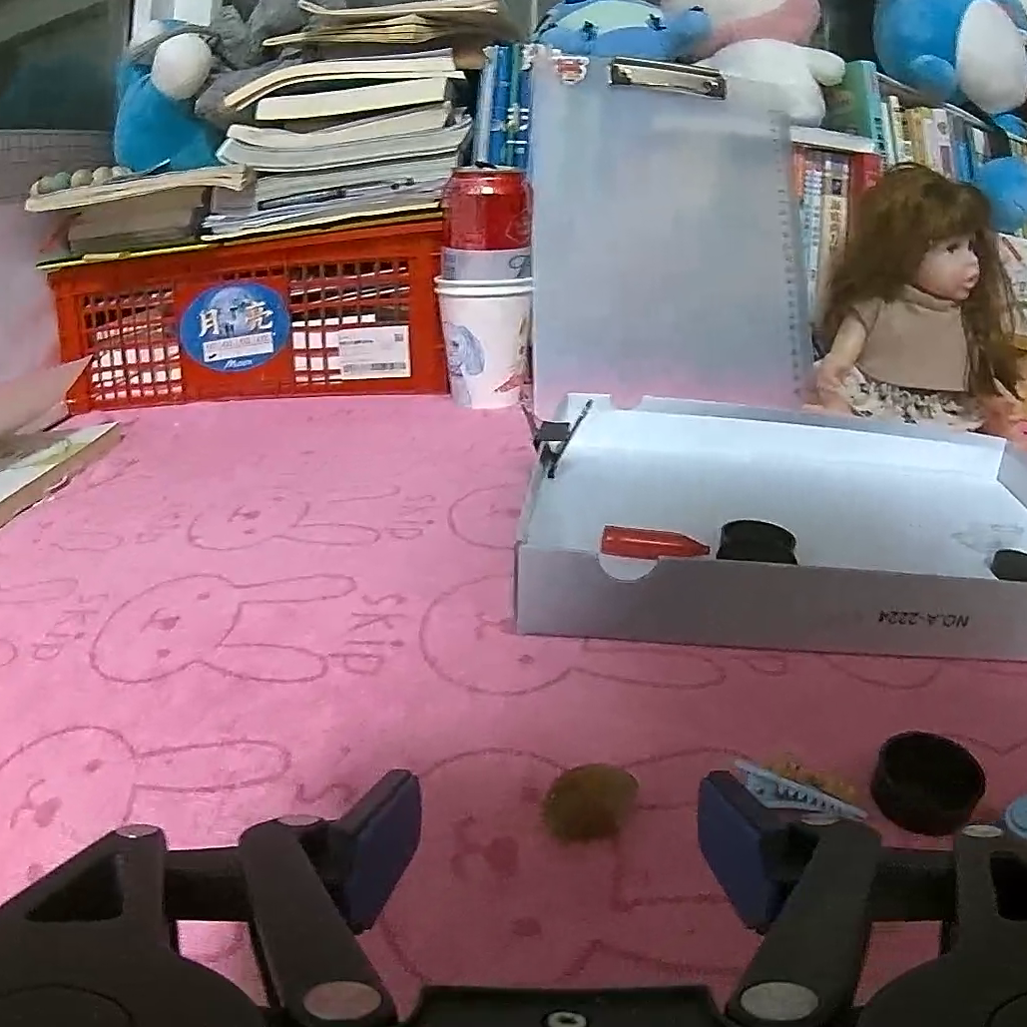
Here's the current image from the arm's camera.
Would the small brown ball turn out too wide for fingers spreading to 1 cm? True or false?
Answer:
True.
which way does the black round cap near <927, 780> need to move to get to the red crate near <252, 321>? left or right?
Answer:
Left.
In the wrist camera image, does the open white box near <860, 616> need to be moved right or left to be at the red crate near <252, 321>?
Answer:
Left.
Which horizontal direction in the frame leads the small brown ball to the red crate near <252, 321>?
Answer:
Left.
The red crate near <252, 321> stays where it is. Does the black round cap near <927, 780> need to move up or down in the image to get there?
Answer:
Up.
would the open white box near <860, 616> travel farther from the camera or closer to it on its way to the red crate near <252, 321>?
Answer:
Farther.
